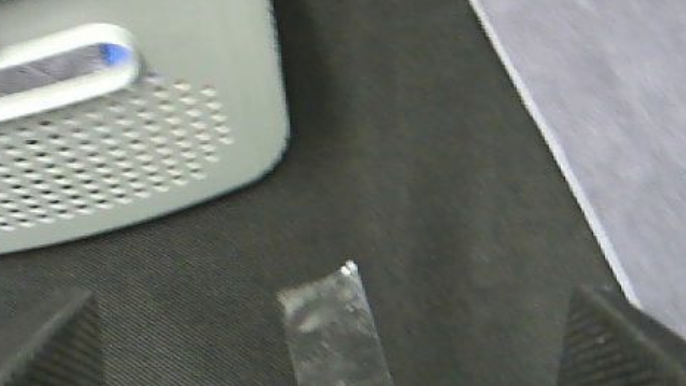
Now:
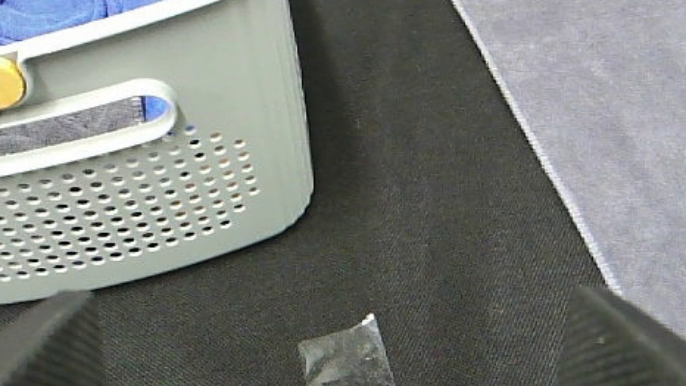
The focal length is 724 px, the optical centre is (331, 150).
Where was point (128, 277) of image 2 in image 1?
[99, 229]
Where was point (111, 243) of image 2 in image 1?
[76, 196]
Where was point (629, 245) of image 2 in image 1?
[613, 186]
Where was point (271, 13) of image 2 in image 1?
out of view
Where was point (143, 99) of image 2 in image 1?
[100, 46]
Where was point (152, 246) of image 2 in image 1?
[121, 197]
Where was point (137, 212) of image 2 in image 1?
[102, 164]
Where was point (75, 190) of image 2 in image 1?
[34, 143]
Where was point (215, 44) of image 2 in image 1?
out of view
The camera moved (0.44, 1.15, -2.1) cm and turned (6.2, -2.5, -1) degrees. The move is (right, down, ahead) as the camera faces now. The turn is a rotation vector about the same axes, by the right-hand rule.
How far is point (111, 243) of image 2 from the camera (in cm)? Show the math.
Same point in image 1: (76, 196)
Lens distortion: small
With the camera's turn undone = (76, 196) rotated by (-6.2, 2.5, 1) degrees = (107, 270)
Parallax in y = 270 - 243 = 27 px
Pixels from centre = 270 - 150 = 120 px
Depth = (focal length * move down - pixels from centre * move ahead) / parallax = (724 * 1.15 - 120 * (-2.1)) / 27 = (832.6 - (-252)) / 27 = 1084.6 / 27 = 40.2 cm
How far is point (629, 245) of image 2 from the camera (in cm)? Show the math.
Same point in image 1: (613, 186)
Lens distortion: small
With the camera's turn undone = (613, 186) rotated by (-6.2, 2.5, 1) degrees = (652, 272)
Parallax in y = 272 - 245 = 27 px
Pixels from centre = 272 - 150 = 122 px
Depth = (focal length * move down - pixels from centre * move ahead) / parallax = (724 * 1.15 - 122 * (-2.1)) / 27 = (832.6 - (-256.2)) / 27 = 1088.8 / 27 = 40.3 cm
